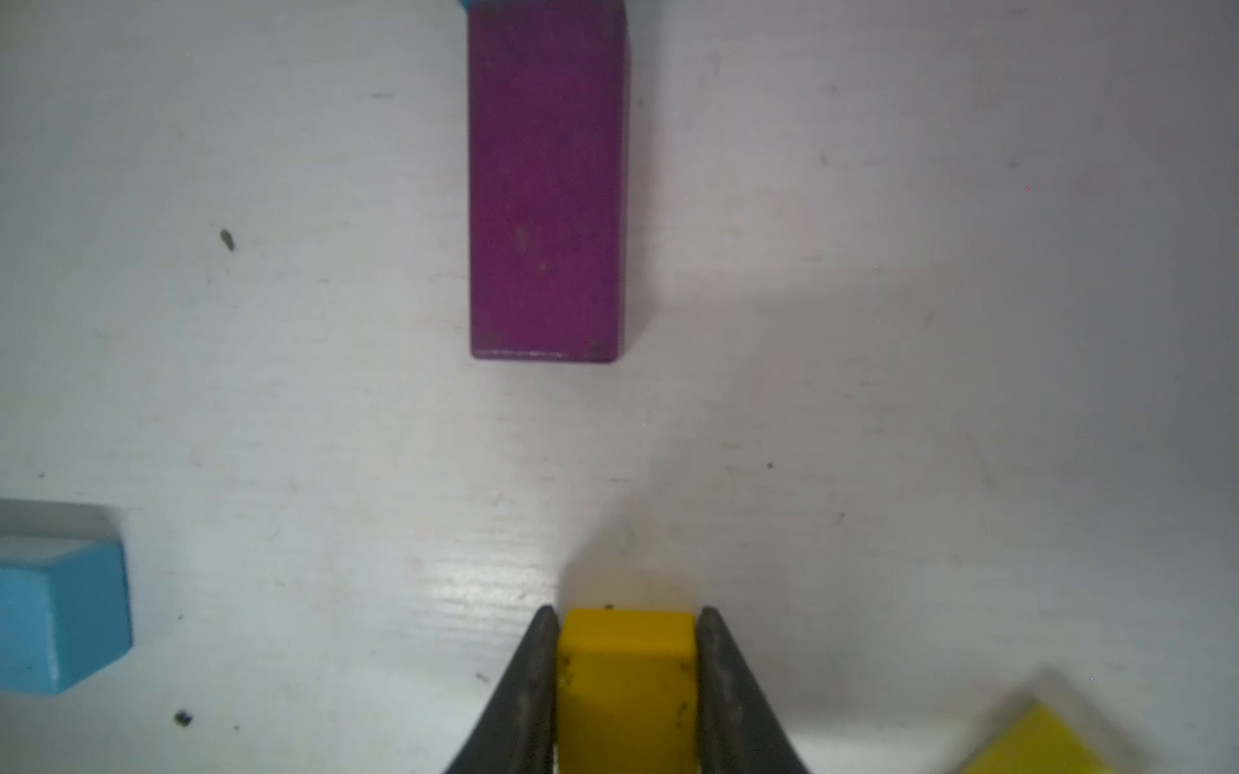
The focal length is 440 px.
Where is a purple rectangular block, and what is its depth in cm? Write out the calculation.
Position in the image: (548, 49)
Endpoints: (470, 180), (623, 180)
Apparent size = 623 - 470 = 153 px
Real size ≈ 2.8 cm
Depth = focal length × real size / apparent size = 440 × 2.8 / 153 = 8.1 cm
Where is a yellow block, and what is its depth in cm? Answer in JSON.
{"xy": [626, 700], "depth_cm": 8.2}
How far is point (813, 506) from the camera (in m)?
0.09
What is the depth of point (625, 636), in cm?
8.6
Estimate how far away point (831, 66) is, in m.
0.08
